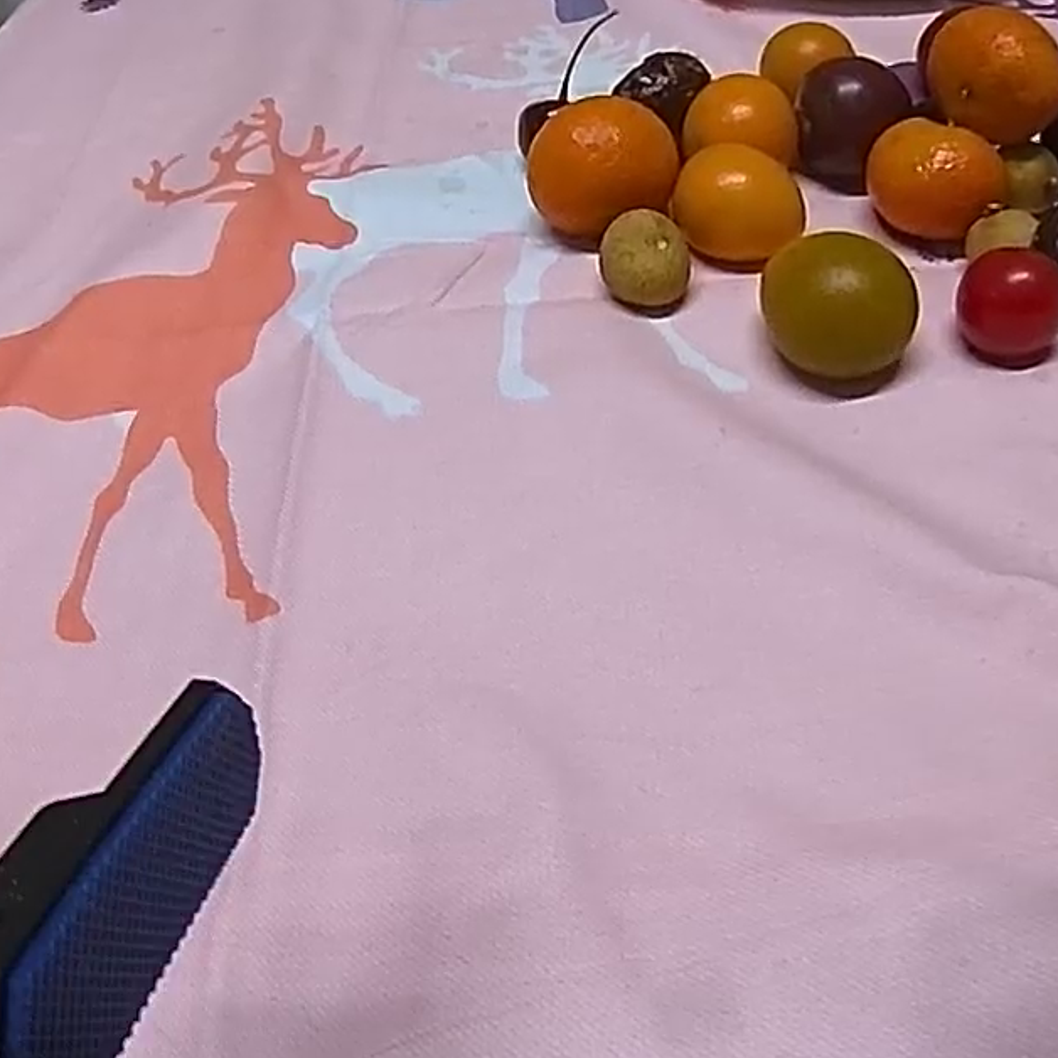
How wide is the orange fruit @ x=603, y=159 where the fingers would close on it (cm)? 4 centimeters
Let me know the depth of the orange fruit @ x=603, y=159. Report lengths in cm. 29 centimeters
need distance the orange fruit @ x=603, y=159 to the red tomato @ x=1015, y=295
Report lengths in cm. 12 centimeters
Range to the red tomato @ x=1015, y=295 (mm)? 253 millimeters
